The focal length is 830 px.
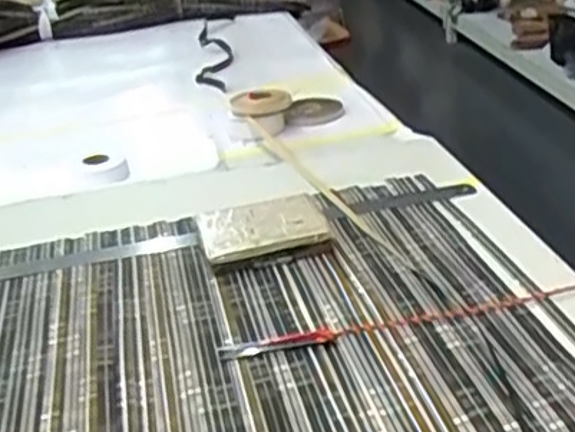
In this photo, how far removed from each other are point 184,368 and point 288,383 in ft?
0.332

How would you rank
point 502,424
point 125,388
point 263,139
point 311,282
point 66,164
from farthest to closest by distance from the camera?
point 263,139 → point 66,164 → point 311,282 → point 125,388 → point 502,424

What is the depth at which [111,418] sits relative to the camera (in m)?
0.710

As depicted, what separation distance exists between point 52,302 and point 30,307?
0.87 inches

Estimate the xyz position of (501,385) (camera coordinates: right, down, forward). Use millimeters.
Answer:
(181, 143, 695)

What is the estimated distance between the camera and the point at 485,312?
792mm

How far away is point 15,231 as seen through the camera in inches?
40.23

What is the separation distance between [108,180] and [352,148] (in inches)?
14.55

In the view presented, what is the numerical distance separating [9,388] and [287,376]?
0.252 m

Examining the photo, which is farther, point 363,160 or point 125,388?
point 363,160

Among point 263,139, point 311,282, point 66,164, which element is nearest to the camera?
point 311,282

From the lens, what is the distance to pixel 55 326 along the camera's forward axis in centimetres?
83.5

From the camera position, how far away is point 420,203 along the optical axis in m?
1.032

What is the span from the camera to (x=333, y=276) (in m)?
0.881

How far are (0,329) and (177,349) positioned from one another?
190 mm

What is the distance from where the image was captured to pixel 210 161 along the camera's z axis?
4.391 ft

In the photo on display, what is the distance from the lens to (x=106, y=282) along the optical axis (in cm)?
91.5

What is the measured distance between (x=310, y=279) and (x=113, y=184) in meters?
0.396

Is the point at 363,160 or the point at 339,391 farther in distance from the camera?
the point at 363,160

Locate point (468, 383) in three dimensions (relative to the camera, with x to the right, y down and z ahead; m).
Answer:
(0.154, 0.143, 0.700)

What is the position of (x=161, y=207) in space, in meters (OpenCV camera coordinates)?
(-0.175, -0.012, 1.154)

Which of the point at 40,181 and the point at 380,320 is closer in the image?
the point at 380,320

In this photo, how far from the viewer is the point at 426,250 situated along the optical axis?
3.033 ft
